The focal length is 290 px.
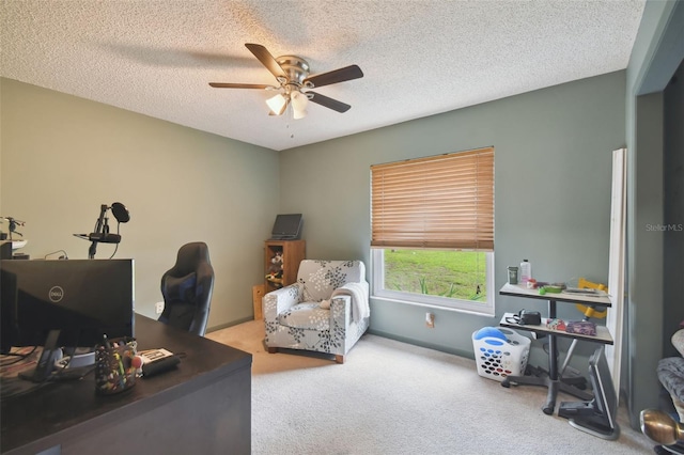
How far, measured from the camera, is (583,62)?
206 cm

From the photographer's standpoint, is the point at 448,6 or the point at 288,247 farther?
the point at 288,247

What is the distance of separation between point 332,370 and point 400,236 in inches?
60.9

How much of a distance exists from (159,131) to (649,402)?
181 inches

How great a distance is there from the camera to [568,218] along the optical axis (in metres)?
2.36

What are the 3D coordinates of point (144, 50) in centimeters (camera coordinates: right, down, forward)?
(-132, -118, 192)

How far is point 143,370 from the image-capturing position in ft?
3.15

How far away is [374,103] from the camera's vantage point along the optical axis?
2.71 metres

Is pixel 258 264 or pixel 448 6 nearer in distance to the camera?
pixel 448 6

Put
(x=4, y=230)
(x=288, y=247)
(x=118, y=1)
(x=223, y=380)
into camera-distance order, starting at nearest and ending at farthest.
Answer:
(x=223, y=380) → (x=118, y=1) → (x=4, y=230) → (x=288, y=247)

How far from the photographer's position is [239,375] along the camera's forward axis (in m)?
1.07

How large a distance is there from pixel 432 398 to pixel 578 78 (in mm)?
2748

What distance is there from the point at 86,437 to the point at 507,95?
3316 mm

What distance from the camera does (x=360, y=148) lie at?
3.56m

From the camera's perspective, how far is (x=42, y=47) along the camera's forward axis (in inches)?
74.0

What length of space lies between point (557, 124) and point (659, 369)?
6.03 feet

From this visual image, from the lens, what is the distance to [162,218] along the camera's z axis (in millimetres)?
3150

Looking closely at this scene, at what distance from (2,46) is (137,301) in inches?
86.4

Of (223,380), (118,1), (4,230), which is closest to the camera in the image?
(223,380)

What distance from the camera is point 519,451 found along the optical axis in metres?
1.64

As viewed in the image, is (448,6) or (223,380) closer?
(223,380)

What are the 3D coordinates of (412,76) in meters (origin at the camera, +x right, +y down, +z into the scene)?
(0.54, -1.18, 2.24)

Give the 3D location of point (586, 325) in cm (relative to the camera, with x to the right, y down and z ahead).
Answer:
(173, 69, 204)
